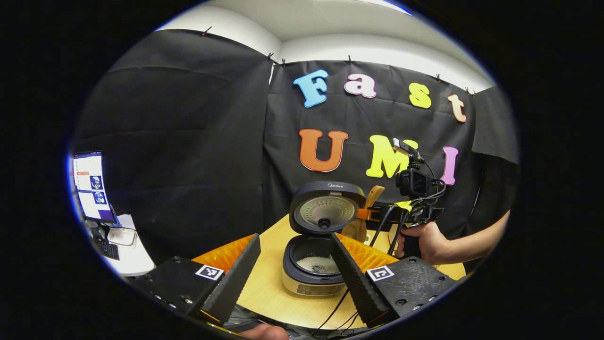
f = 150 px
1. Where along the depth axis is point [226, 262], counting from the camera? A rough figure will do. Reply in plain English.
Approximately 8 centimetres.
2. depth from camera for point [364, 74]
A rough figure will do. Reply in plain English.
It's roughly 79 centimetres from the lens.
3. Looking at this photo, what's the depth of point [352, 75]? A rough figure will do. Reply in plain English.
Close to 81 centimetres.
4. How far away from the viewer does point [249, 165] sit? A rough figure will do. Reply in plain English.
Approximately 94 centimetres.
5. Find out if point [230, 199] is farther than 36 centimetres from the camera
Yes.
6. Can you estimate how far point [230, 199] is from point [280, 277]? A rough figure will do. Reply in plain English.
Around 63 centimetres, point to point.
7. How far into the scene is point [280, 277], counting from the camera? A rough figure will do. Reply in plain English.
The depth is 38 centimetres.
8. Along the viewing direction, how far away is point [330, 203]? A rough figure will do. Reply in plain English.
I'd say 39 centimetres.
